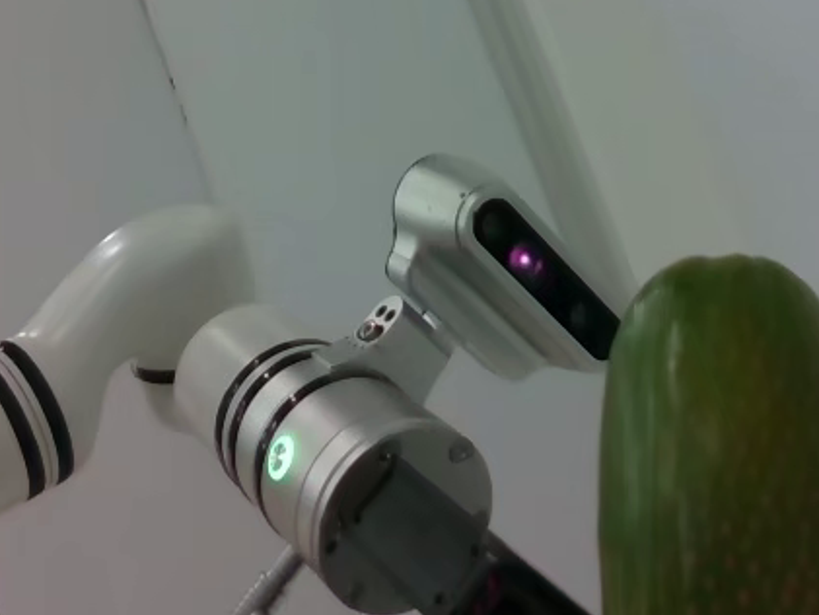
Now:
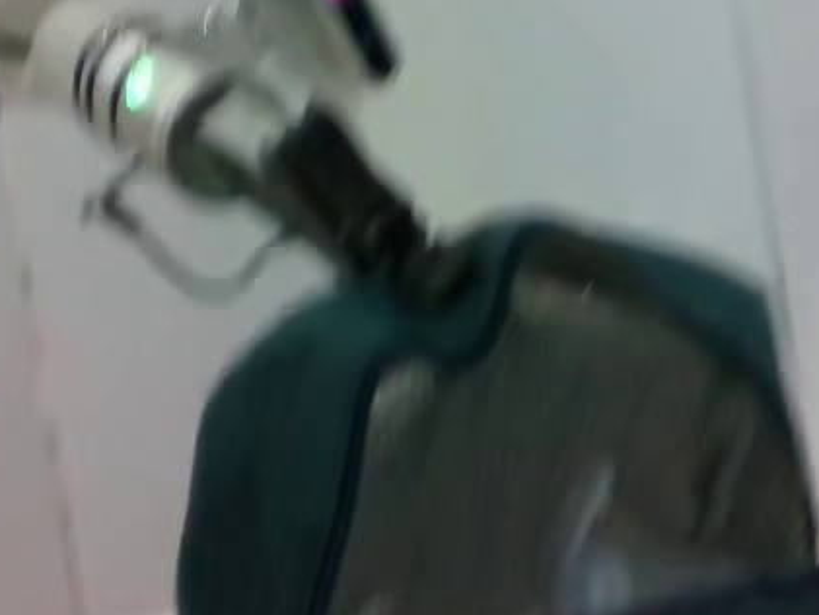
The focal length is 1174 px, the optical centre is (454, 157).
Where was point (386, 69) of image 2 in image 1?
[606, 344]
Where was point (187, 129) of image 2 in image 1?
[342, 529]
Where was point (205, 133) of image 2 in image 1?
[364, 534]
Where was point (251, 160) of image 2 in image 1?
[420, 587]
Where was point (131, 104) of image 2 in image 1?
[274, 482]
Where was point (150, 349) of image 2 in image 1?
hidden
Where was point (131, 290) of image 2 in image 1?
hidden
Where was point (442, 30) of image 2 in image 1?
[700, 182]
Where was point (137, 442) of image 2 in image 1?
out of view
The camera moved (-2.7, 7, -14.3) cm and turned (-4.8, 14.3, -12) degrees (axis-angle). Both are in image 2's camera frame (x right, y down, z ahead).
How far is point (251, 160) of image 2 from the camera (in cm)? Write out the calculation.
Match in image 1: (420, 587)
Lens distortion: small
With the camera's turn undone = (420, 587) rotated by (4.8, -14.3, 12) degrees = (43, 449)
Shift in y = 449 − 160 = 289 px
Pixels from centre = 449 − 157 = 292 px
Depth = (focal length × move down − pixels from centre × move ahead) ÷ shift = (1174 × 7 − 292 × (-14.3)) ÷ 289 = (8218 − (-4175.6)) ÷ 289 = 12393.6 ÷ 289 = 42.9 cm
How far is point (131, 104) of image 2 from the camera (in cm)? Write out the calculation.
Match in image 1: (274, 482)
Lens distortion: small
With the camera's turn undone = (274, 482) rotated by (4.8, -14.3, 12) degrees = (-96, 321)
Shift in x = -96 − 131 = -227 px
Pixels from centre = -96 − 454 = -550 px
Depth = (focal length × move right − pixels from centre × move ahead) ÷ shift = (1174 × (-2.7) − (-550) × (-14.3)) ÷ (-227) = (-3169.8 − 7865) ÷ (-227) = -11034.8 ÷ (-227) = 48.6 cm
